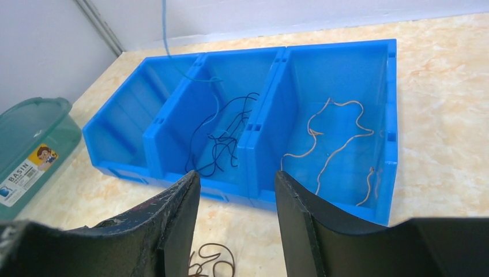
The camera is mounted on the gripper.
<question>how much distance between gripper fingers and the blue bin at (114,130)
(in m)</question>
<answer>0.390</answer>
